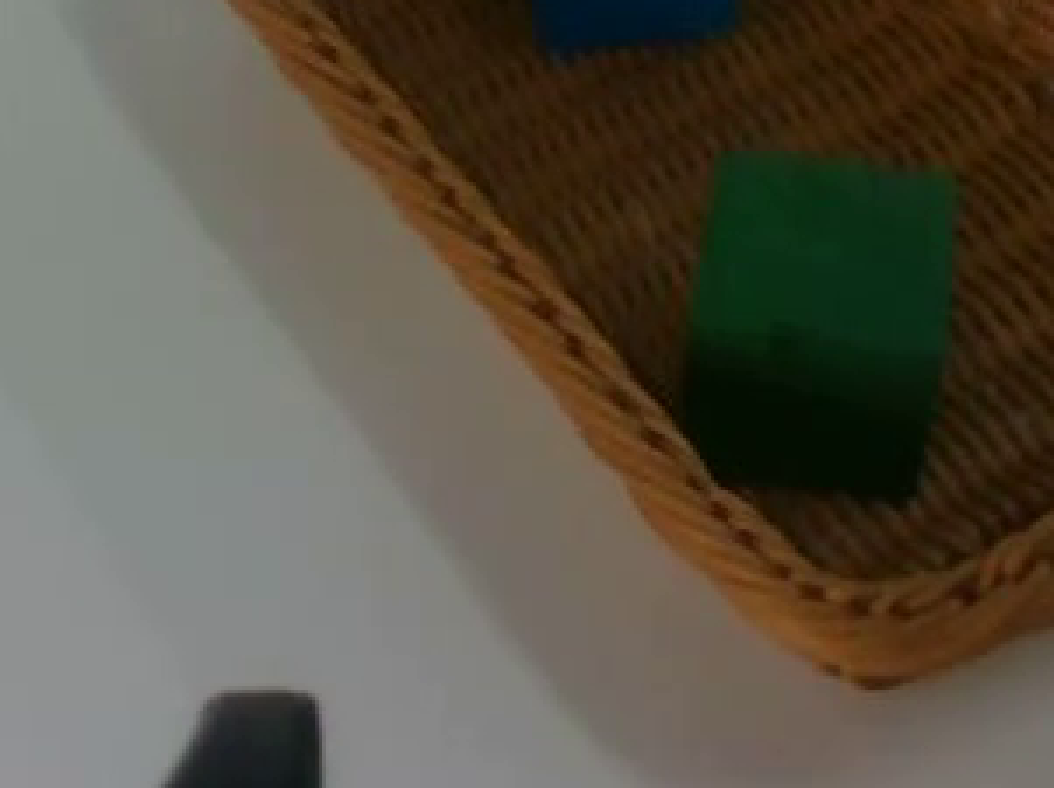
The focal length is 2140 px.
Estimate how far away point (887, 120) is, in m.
0.517
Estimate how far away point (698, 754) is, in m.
0.424
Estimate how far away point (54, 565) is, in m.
0.459
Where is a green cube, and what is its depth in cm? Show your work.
Location: (828, 260)
Edge pixels: (800, 490), (839, 163)
Size in pixels = √((839 - 800)² + (490 - 163)²) = 329 px
Physical size ≈ 6.7 cm
Distance = focal length × physical size / size in pixels = 2140 × 6.7 / 329 = 43.6 cm
